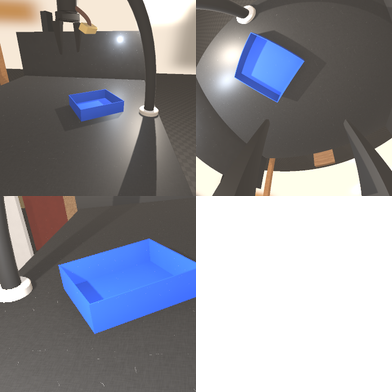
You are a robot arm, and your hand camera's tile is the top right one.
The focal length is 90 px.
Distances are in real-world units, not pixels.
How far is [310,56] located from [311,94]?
0.168 metres

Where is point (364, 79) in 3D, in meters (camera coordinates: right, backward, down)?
(0.349, -0.348, -0.092)

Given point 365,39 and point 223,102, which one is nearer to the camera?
point 365,39

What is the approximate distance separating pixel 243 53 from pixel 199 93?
55.2cm

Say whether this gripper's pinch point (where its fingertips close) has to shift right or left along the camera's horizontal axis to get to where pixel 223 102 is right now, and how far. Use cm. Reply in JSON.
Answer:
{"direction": "left", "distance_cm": 48.9}

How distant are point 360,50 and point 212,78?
81.7 cm

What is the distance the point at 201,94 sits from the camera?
43.0 cm

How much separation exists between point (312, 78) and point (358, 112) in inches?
14.29

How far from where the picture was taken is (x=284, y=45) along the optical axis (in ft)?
1.017

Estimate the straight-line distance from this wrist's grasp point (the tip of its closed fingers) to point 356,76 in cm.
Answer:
38.9

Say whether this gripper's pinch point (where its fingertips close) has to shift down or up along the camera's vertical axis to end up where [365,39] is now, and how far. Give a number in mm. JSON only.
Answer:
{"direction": "up", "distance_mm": 293}

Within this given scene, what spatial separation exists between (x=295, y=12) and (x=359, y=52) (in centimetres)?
31.8

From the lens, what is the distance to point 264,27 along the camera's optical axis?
27.3 centimetres

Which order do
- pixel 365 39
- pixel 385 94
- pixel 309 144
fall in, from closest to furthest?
pixel 365 39 → pixel 385 94 → pixel 309 144

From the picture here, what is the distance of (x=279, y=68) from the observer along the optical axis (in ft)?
1.168

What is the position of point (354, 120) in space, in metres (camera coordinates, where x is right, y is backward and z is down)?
(0.395, -0.485, 0.151)

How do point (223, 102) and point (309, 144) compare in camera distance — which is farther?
point (309, 144)

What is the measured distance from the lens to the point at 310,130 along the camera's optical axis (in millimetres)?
541

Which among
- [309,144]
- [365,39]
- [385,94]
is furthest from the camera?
[309,144]

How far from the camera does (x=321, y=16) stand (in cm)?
23.5

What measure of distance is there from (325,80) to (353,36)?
0.244 meters

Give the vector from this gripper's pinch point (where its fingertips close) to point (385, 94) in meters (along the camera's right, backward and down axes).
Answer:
(0.571, -0.266, -0.054)

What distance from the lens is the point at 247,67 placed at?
0.359 meters

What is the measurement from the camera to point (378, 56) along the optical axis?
27.4 centimetres

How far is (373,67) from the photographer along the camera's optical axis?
1.005 feet

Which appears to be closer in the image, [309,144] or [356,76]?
[356,76]

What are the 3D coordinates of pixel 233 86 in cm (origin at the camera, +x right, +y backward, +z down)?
(-33.3, -41.7, -5.9)
